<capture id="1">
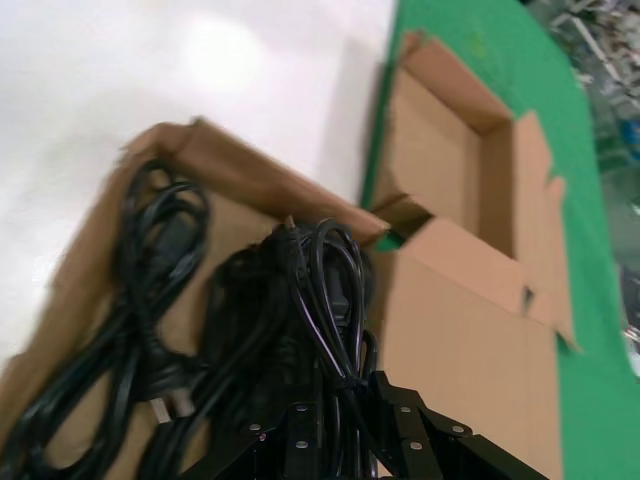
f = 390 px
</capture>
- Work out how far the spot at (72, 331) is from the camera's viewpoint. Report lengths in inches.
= 8.5
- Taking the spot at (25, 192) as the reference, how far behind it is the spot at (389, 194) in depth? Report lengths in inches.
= 5.0
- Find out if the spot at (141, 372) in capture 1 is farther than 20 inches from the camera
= No.
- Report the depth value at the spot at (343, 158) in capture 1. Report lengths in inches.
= 16.0
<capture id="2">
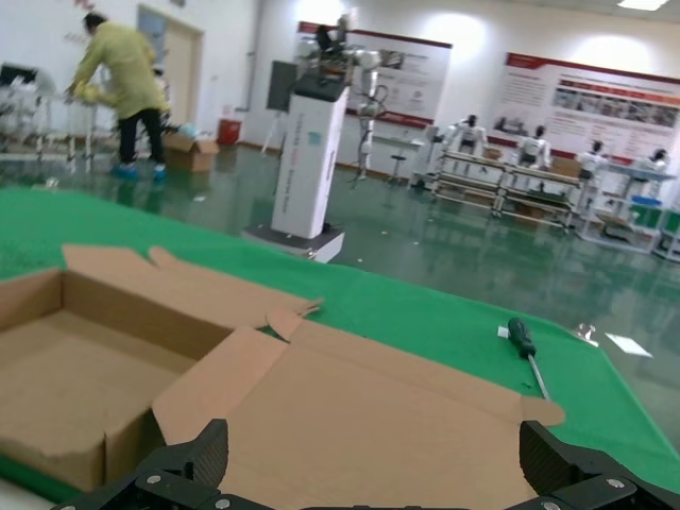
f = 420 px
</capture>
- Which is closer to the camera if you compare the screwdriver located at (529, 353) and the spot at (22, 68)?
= screwdriver located at (529, 353)
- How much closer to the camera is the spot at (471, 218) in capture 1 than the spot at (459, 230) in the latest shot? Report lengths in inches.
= 169.9
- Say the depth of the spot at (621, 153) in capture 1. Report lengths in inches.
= 150.6
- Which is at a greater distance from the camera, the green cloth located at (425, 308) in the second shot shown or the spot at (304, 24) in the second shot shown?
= spot at (304, 24) in the second shot shown
